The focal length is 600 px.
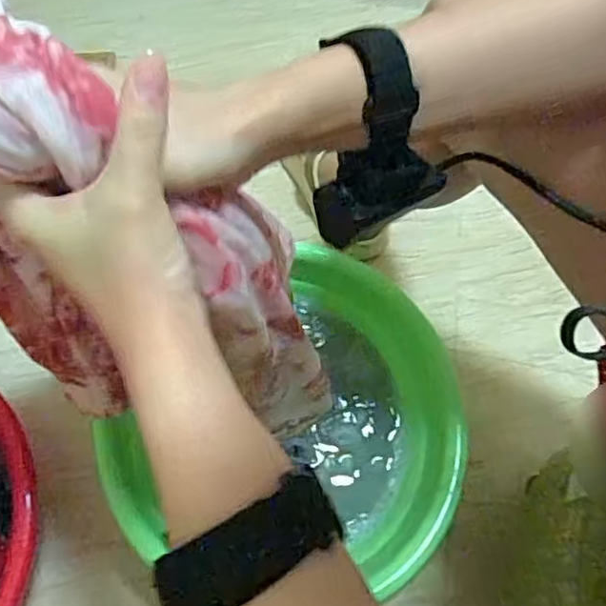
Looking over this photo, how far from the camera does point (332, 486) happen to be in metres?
0.679

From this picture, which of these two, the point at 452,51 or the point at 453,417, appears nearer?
the point at 452,51

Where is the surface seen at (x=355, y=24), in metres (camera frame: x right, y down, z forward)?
(0.089, -0.485, 1.006)

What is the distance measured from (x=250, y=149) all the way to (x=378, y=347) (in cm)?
48.6

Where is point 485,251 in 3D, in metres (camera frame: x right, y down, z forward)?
(0.237, -0.076, 0.842)

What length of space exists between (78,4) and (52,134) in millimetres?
949

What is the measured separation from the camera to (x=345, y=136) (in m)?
0.291

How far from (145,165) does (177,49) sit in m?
0.807

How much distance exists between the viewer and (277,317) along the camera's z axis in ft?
1.252

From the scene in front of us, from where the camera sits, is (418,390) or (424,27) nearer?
(424,27)

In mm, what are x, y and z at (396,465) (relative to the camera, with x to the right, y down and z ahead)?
(92, 164, 684)

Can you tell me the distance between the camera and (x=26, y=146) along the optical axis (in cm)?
21.5

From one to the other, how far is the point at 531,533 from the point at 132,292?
2.122 feet

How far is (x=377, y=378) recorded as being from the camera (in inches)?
28.16

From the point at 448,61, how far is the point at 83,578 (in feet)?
2.074

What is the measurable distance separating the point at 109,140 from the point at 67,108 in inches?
0.81

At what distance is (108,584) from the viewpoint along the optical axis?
66.4 cm

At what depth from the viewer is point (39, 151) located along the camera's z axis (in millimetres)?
217

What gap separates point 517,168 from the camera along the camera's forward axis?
394mm

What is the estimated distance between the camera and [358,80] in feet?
0.895

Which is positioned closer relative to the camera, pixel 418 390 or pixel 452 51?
pixel 452 51
